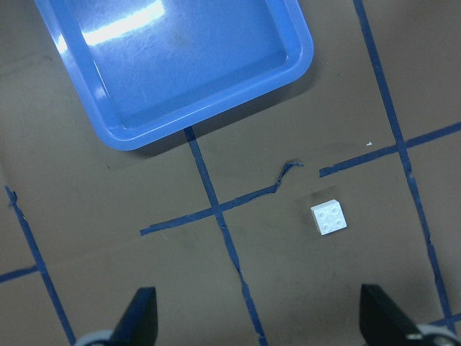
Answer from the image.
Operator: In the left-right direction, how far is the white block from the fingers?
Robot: 4 inches to the right
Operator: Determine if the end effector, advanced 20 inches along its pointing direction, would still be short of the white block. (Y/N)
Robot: N
